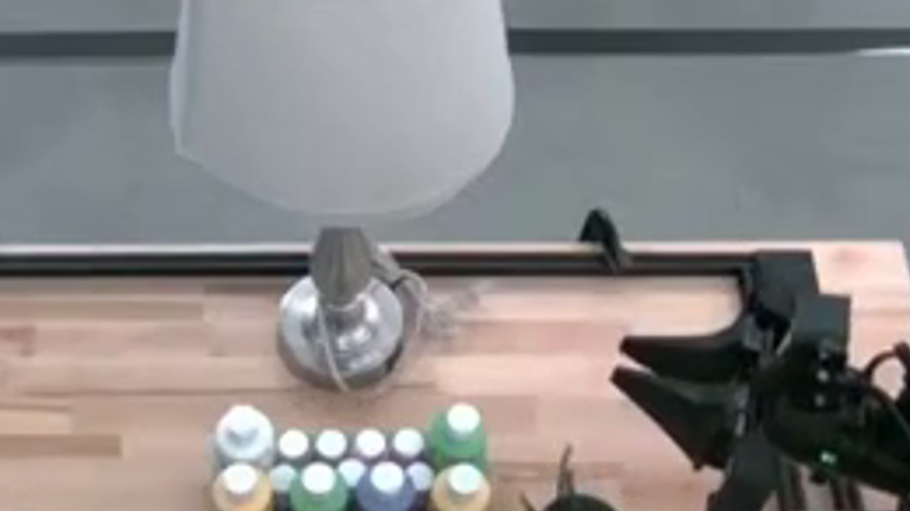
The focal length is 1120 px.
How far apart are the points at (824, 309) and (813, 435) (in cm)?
7.8
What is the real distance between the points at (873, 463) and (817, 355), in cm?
9.2
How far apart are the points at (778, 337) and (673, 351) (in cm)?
7.4
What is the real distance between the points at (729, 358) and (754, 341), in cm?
1.9
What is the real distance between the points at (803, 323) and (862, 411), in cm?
7.3
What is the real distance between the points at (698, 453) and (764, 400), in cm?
5.5
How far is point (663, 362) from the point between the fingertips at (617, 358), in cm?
3.3
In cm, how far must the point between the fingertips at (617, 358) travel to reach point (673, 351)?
3.6
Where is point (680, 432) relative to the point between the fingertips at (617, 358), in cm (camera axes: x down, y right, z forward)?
4.7, 3.4, -1.9
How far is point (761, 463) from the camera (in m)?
0.621
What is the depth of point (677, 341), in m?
0.714
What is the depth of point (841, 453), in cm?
66.7
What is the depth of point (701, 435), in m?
0.690
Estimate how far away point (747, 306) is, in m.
0.751
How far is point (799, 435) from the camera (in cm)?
67.0
